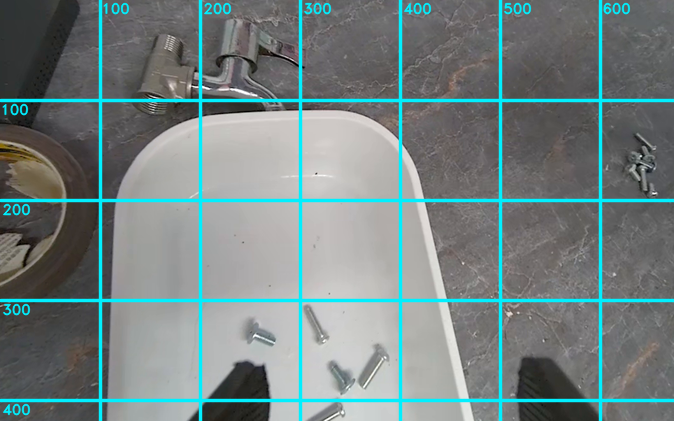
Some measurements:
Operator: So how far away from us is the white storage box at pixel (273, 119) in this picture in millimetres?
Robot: 253
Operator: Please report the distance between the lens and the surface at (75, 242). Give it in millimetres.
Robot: 264
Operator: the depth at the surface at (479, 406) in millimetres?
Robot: 294
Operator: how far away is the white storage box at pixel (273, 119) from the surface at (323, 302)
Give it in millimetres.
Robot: 116
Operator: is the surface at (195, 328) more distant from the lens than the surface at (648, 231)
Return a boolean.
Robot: False
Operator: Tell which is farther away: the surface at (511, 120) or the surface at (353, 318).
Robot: surface at (511, 120)
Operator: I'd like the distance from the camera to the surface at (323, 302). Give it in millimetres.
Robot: 291
